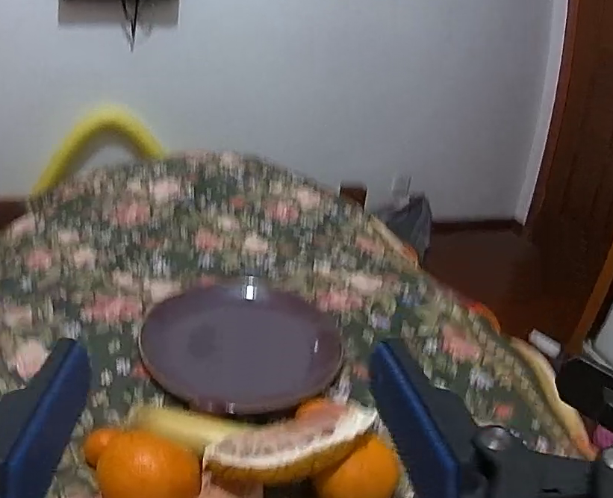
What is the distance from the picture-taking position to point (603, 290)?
1.272m

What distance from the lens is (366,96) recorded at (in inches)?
71.07

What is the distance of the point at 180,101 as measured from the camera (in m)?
1.534

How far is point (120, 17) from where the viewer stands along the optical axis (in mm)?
1315

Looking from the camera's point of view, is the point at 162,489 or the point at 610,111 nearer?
the point at 162,489

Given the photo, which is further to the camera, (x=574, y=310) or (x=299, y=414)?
(x=574, y=310)

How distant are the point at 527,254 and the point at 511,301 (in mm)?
528

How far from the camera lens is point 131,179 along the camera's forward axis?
769mm

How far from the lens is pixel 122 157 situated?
152.5 centimetres

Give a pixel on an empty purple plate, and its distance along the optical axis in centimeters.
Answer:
(243, 349), 44.1 centimeters

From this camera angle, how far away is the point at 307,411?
324mm

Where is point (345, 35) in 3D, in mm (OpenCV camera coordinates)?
(173, -819, 1644)

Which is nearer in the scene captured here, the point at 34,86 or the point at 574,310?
the point at 34,86

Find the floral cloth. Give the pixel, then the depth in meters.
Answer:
[254, 252], 0.665 meters

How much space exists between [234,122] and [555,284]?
1.707 m

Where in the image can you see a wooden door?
[612, 58]

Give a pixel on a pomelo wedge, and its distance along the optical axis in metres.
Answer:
(291,446), 0.268 metres

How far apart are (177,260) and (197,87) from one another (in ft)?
3.681

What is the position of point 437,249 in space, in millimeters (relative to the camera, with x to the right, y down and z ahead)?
(642, 4, 2177)

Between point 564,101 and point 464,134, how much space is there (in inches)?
24.21

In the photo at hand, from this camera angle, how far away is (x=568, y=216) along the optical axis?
82.45 inches
